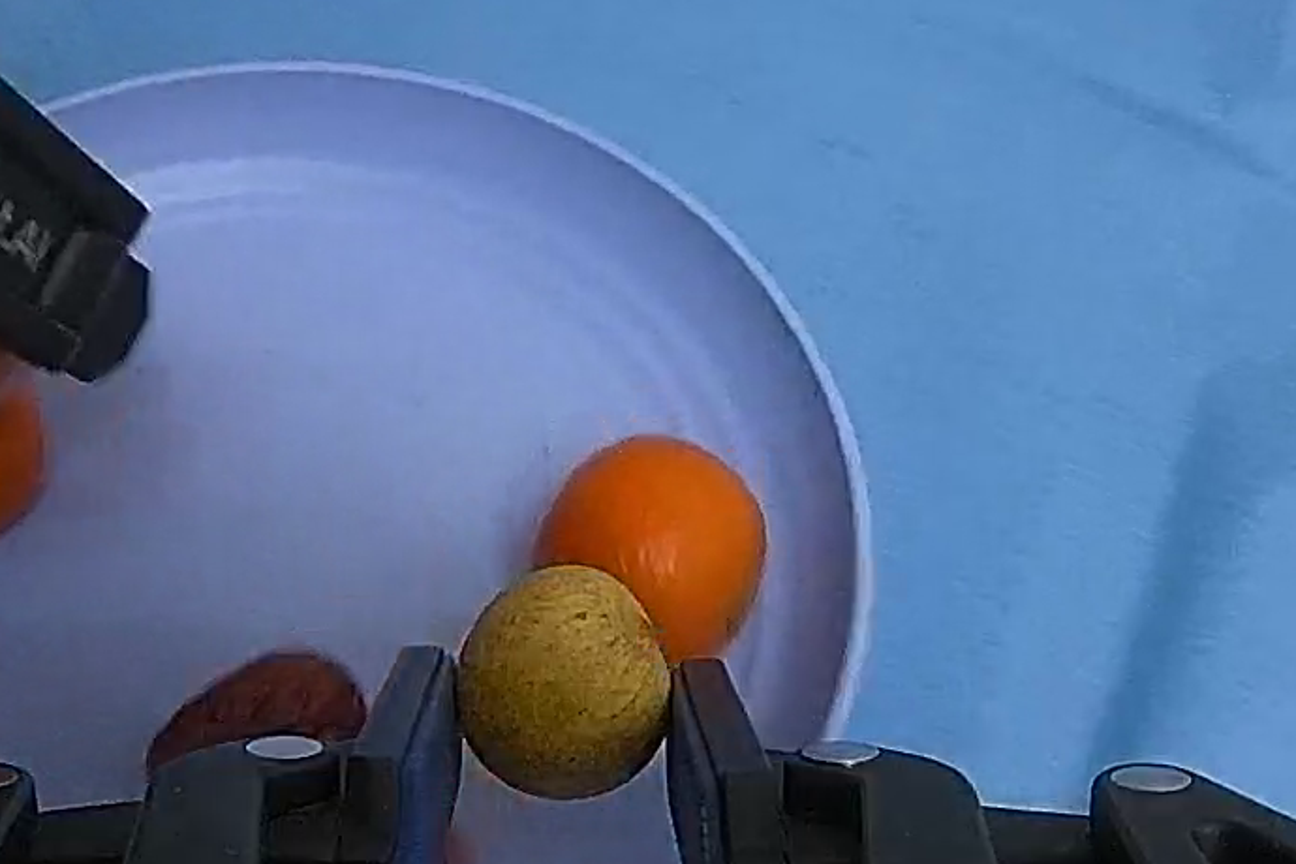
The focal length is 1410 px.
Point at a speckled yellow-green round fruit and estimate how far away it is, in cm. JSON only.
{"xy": [560, 663], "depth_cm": 13.1}
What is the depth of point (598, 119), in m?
0.305
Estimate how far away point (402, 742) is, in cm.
11.0
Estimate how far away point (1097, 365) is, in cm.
26.4
